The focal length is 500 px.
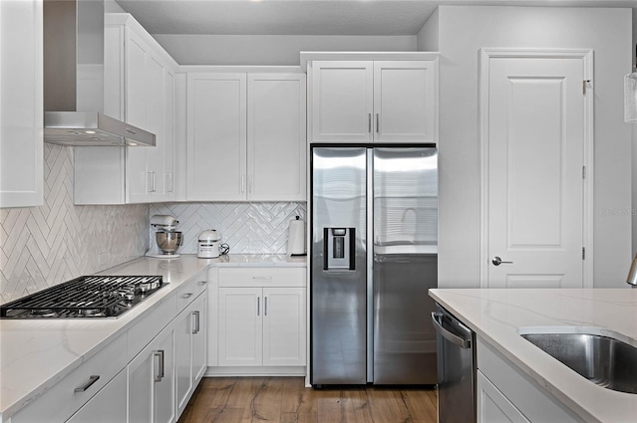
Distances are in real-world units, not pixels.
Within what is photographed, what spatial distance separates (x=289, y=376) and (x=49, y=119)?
2538mm

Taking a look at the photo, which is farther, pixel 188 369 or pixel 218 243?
pixel 218 243

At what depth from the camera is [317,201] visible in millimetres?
3467

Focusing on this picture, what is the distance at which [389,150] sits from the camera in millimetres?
3451

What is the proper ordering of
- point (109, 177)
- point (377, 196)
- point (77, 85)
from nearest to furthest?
1. point (77, 85)
2. point (109, 177)
3. point (377, 196)

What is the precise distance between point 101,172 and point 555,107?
3116 mm

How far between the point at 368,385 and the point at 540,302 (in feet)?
5.98

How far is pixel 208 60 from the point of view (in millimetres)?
4319

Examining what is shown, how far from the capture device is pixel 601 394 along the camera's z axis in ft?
3.65

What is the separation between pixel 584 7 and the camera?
3668mm

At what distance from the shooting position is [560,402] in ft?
3.89

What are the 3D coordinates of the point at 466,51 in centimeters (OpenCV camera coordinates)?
(108, -117, 363)

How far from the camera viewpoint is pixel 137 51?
9.84 ft

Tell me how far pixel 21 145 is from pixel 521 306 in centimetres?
199

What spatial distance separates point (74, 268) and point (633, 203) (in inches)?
154

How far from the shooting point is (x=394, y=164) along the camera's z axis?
3.45 meters

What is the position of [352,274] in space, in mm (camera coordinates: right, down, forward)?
(237, 440, 3480)

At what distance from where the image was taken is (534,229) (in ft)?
11.9

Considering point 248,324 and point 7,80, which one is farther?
point 248,324

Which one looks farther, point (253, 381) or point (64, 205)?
point (253, 381)

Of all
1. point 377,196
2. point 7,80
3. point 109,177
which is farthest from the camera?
point 377,196

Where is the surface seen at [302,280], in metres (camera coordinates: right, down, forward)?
(-0.12, 0.51, 3.69)

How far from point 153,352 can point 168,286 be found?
1.47 ft
